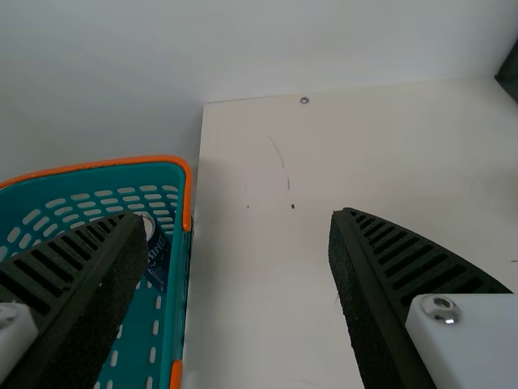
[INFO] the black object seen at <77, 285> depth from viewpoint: 8 cm
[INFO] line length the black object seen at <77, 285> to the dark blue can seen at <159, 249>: 33 cm
